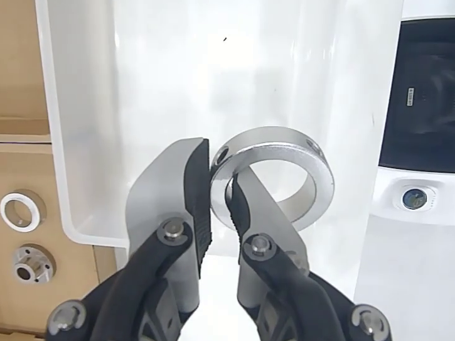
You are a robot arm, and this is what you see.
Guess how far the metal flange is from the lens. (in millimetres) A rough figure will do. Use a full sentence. From where the picture was taken, the metal flange is about 357 mm away.
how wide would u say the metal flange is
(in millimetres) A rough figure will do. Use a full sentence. To grasp the metal flange, the gripper must open about 48 mm.
